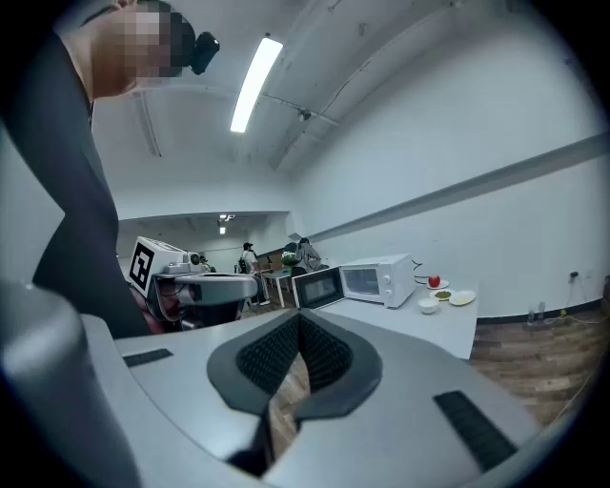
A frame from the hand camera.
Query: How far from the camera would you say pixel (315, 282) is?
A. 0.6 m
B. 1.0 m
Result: B
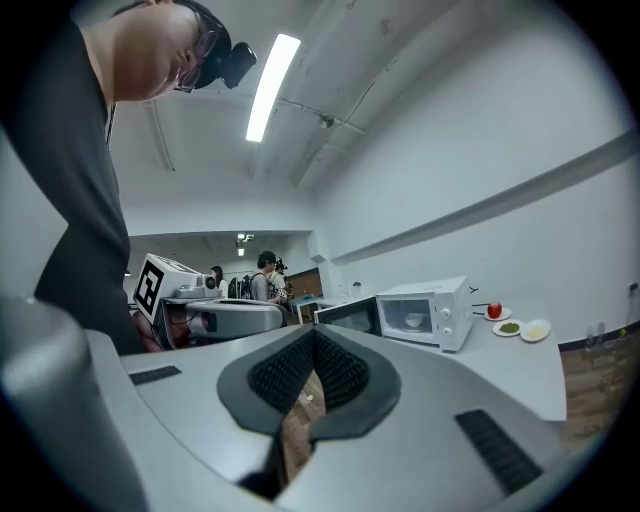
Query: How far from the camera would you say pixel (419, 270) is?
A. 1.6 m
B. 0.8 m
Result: A
